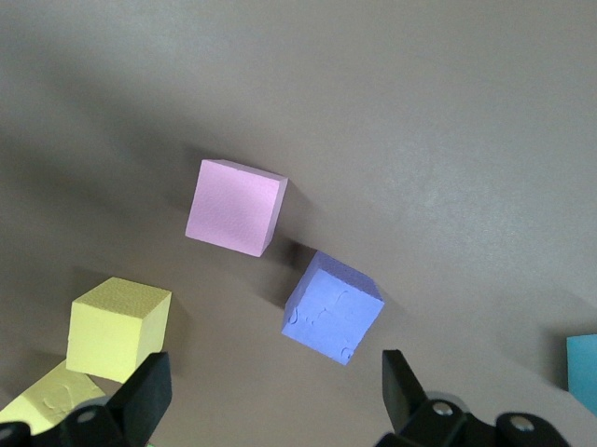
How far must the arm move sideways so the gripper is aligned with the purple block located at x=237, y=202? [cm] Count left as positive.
3.4
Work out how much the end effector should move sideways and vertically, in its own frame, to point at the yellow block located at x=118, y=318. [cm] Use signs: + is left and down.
13.5, 3.1
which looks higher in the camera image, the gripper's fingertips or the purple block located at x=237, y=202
the purple block located at x=237, y=202
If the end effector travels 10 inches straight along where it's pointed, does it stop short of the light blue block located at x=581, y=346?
no
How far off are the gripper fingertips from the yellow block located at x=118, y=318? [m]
0.186
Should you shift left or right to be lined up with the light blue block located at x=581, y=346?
right
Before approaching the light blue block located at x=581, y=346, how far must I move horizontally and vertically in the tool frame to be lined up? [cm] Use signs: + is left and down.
-26.5, 6.8
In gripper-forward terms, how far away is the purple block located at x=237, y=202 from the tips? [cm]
10.9
